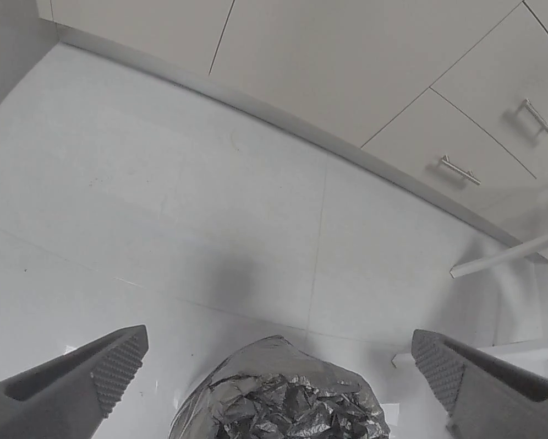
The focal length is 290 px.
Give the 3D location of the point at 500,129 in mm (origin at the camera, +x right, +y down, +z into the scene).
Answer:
(483, -183, 491)

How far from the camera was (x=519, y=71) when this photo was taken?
0.366m

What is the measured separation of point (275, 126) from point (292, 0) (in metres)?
0.357

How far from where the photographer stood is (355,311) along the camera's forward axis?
2.023ft

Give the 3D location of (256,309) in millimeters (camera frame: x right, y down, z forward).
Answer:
(-33, 170, 530)

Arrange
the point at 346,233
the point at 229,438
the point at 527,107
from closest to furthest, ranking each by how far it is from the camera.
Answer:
the point at 229,438 < the point at 527,107 < the point at 346,233

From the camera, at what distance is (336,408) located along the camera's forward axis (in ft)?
1.007

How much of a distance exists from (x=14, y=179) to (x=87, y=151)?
15.1cm

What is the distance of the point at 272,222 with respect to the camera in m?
0.608

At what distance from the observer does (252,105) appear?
65.1cm

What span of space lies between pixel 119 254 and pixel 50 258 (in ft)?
0.395

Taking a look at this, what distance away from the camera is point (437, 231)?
2.765ft

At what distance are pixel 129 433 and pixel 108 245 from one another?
1.034ft

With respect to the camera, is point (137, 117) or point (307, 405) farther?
point (137, 117)

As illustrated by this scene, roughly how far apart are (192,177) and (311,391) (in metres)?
0.445

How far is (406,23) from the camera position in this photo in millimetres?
363

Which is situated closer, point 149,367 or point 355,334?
point 149,367

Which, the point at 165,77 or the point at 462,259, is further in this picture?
the point at 462,259

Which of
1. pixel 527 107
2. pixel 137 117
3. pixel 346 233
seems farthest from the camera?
pixel 346 233

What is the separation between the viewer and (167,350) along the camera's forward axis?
442mm

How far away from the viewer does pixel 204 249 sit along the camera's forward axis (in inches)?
20.82

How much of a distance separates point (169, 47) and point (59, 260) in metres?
0.439

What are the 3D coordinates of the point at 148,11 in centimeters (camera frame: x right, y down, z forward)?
(-22.5, -36.7, 40.6)
